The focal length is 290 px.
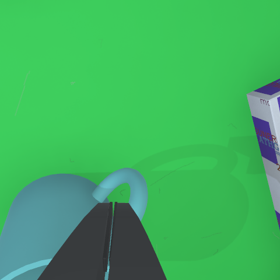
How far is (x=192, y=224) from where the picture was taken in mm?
255

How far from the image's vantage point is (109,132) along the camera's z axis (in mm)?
210

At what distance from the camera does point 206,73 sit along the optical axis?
0.703 feet

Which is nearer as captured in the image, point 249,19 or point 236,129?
point 249,19

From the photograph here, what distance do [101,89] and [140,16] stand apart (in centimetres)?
5.5

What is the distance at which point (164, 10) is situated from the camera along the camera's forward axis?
19.3 cm

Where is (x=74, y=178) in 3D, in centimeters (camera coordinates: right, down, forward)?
(-4.8, 2.8, 20.7)

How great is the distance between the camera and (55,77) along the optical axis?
189mm

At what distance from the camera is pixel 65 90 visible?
7.59 inches

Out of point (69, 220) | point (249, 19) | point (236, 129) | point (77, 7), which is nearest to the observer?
point (69, 220)

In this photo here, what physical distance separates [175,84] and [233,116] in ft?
0.188

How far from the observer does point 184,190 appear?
242 millimetres

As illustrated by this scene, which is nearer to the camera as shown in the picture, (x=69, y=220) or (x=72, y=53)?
(x=69, y=220)

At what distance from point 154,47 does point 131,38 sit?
1.7 cm

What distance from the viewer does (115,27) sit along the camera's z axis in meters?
0.188

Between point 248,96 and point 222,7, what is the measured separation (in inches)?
2.70

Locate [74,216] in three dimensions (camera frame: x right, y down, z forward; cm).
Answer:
(-3.7, 4.3, 16.0)
